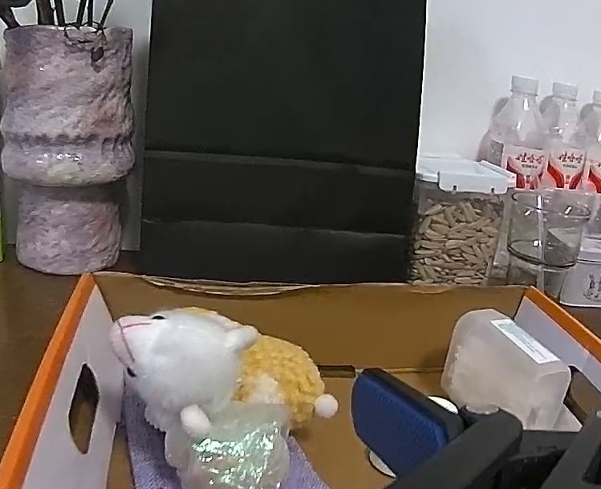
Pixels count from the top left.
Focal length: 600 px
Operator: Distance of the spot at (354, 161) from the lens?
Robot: 21.9 in
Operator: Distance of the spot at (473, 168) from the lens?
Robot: 24.3 in
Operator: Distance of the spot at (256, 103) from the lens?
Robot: 21.0 in
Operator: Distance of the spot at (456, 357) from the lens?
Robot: 15.7 in
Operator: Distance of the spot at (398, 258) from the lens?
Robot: 23.1 in
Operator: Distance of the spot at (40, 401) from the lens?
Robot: 9.3 in
